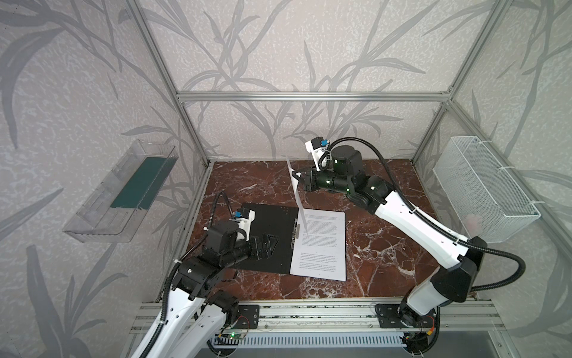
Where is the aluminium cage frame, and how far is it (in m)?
(245, 306), 0.768 m
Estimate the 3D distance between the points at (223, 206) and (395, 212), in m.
0.809
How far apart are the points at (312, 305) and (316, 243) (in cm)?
22.6
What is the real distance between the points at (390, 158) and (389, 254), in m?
0.586
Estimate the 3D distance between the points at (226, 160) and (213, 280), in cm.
87.1
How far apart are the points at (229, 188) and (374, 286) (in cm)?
79.5
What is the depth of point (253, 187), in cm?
112.4
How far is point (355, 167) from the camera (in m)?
0.505
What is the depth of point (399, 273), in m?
0.856
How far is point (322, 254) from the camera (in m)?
0.892
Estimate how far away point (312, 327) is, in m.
0.745
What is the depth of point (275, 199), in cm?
107.3
